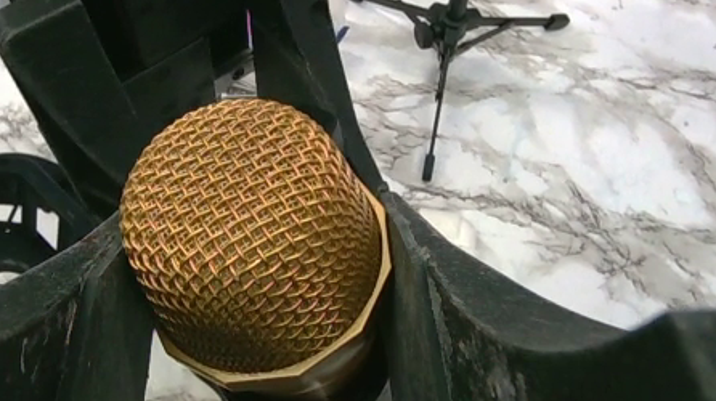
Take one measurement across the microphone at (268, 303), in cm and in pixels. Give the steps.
True size ≈ 4.0 cm
Edges: (155, 311), (381, 297)
Apparent size = √((381 - 155)² + (311 - 297)²) = 226 px
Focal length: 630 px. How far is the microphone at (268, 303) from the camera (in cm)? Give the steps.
Distance from the camera = focal length · true size / apparent size = 630 · 4.0 / 226 = 11.2 cm
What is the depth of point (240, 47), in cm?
24.2
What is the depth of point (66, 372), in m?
0.085
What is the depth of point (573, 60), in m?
0.545
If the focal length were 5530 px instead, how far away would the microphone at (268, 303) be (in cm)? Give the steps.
Distance from the camera = focal length · true size / apparent size = 5530 · 4.0 / 226 = 97.9 cm
